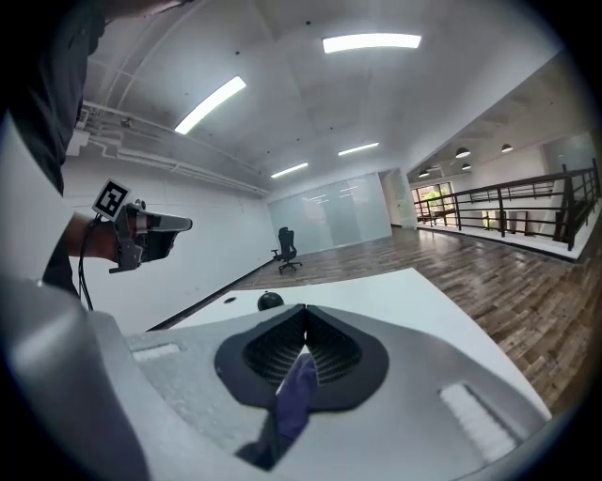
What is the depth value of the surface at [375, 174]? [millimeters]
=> It's about 4083 mm away.
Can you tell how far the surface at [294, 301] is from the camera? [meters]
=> About 0.444 m.
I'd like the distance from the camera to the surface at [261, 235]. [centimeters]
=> Its depth is about 458.4 cm.
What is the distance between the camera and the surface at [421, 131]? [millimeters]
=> Looks like 2305 mm.
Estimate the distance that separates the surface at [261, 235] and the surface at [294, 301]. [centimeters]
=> My estimate is 439.1 cm.
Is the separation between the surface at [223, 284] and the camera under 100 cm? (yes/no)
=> No
